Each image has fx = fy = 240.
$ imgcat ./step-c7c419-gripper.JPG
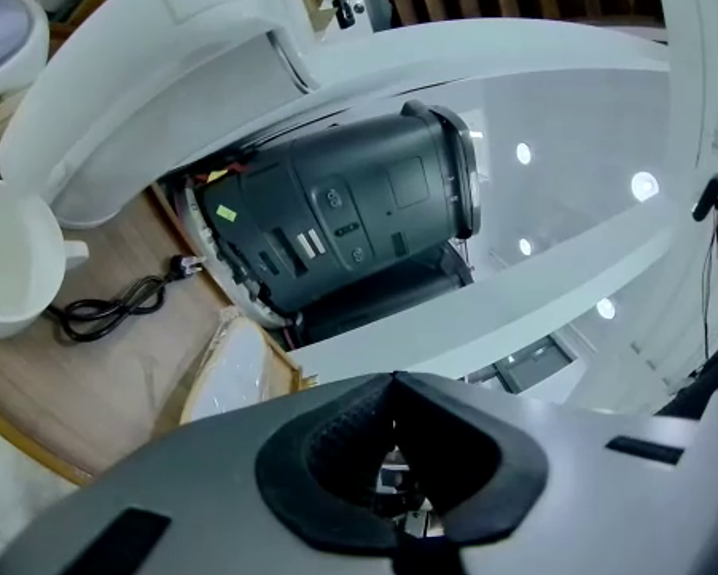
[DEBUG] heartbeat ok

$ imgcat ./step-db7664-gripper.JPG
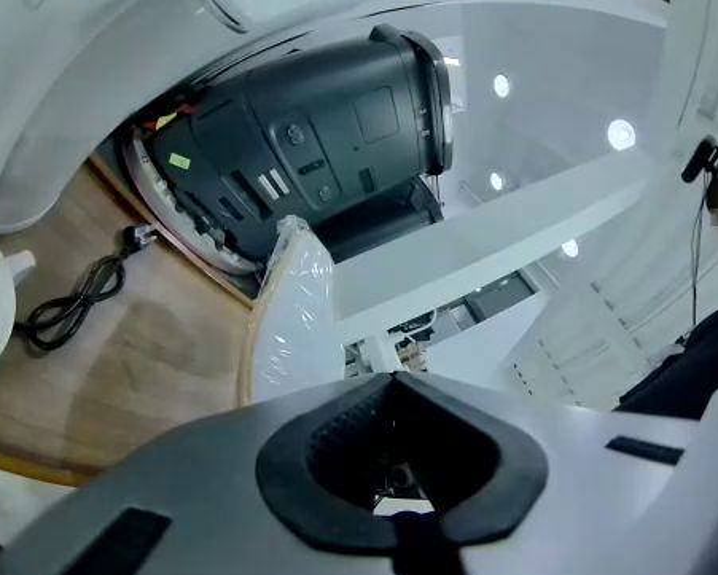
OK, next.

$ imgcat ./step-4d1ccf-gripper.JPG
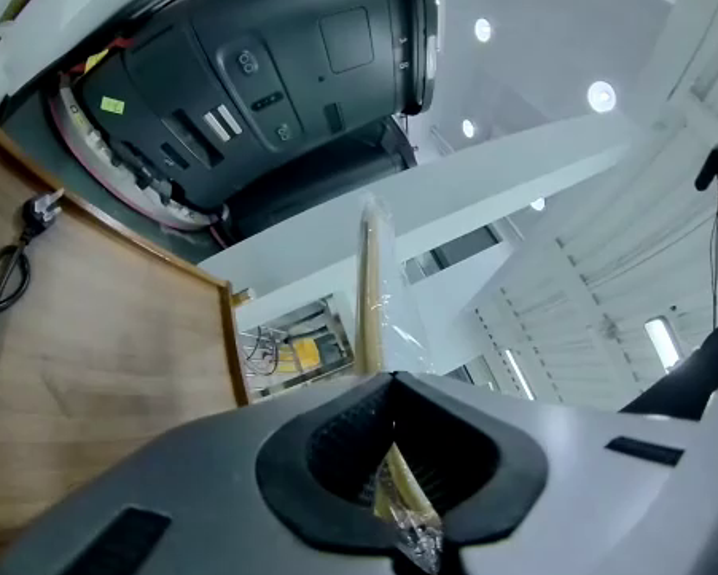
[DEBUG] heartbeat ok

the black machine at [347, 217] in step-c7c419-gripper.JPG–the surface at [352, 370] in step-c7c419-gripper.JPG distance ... 51.3 centimeters
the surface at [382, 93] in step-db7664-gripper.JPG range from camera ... 56.3 centimeters
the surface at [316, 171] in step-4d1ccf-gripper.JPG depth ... 100.9 centimeters
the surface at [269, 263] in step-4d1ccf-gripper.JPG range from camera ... 77.0 centimeters
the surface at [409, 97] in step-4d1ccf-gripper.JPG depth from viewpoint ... 63.4 centimeters
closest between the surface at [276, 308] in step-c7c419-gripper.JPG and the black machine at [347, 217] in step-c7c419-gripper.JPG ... the black machine at [347, 217] in step-c7c419-gripper.JPG
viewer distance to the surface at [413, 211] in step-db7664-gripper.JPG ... 113.6 centimeters
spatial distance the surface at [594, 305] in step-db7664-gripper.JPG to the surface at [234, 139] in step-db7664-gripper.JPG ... 318.6 centimeters
